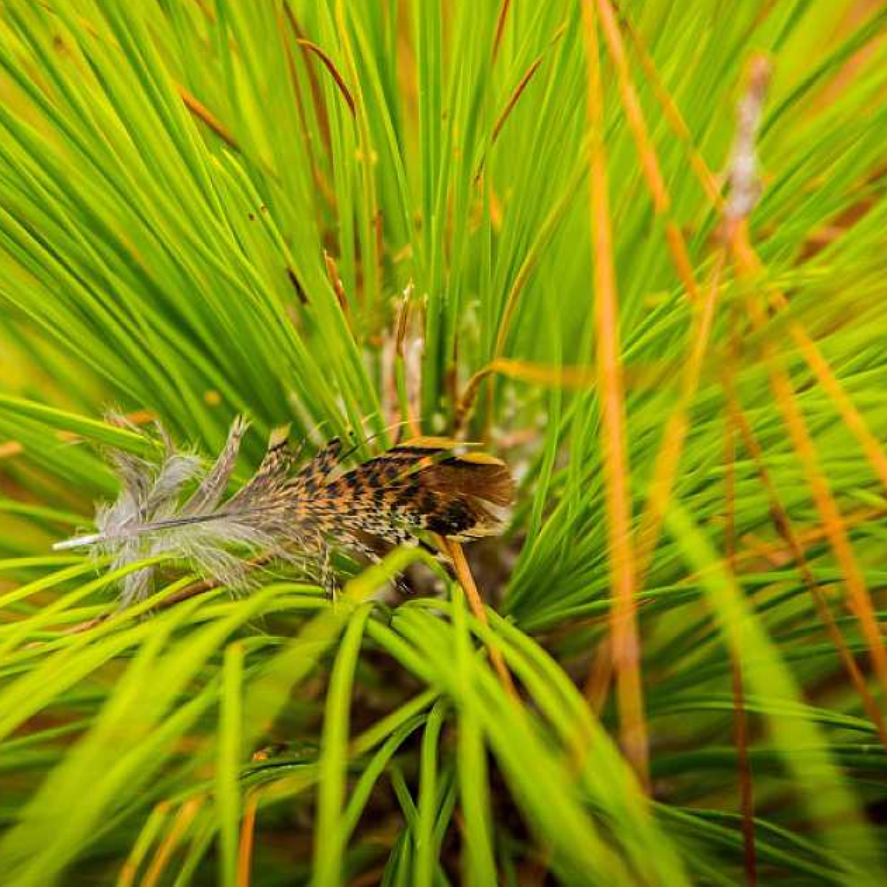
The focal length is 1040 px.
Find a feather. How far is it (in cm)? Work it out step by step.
Pixel: (290, 508)
Endpoints: (56, 547), (510, 484)
Span in pixels = √((510 - 56)² + (547 - 484)²) = 458 px
Physical span ≈ 8.1 cm
Depth = focal length × physical span / span in pixels = 1040 × 8.1 / 458 = 18.4 cm
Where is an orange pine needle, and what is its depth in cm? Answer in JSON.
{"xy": [613, 425], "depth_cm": 14.1}
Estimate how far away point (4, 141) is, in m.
0.19
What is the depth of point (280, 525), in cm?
18.5
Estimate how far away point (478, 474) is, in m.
0.18
